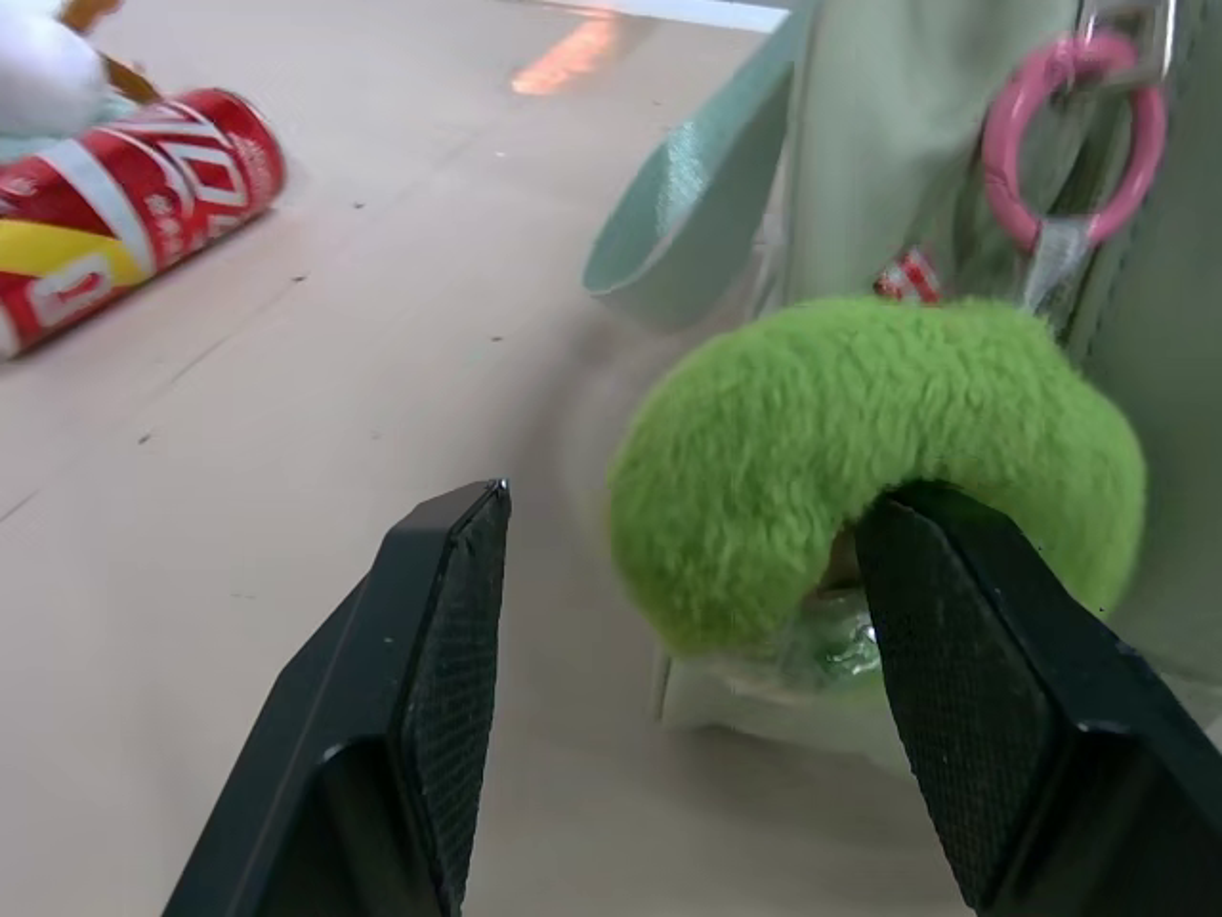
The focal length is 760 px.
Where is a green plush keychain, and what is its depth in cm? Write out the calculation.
Location: (871, 469)
Edges: (610, 495), (1139, 442)
Size in the image = sqrt((1139 - 610)^2 + (495 - 442)^2) = 532 px
Physical size ≈ 6.3 cm
Distance from the camera = focal length * physical size / size in the image = 760 * 6.3 / 532 = 9.0 cm
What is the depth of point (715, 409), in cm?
8.6
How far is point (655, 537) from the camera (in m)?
0.089
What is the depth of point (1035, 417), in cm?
8.4
